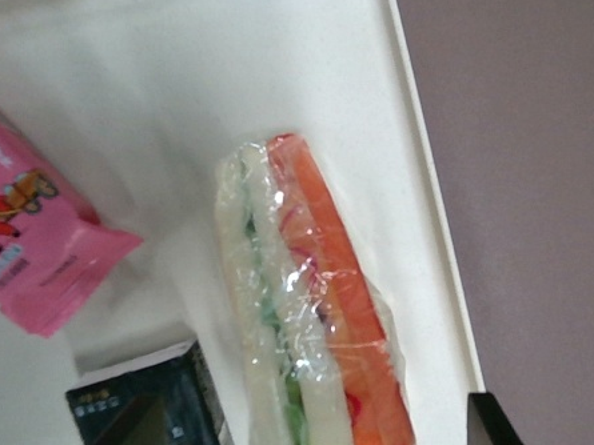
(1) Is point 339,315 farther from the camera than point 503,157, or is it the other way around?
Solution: point 503,157
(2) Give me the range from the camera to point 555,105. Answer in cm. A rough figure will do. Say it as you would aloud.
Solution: twenty-three centimetres
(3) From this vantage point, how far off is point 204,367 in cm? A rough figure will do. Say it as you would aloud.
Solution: twenty-four centimetres
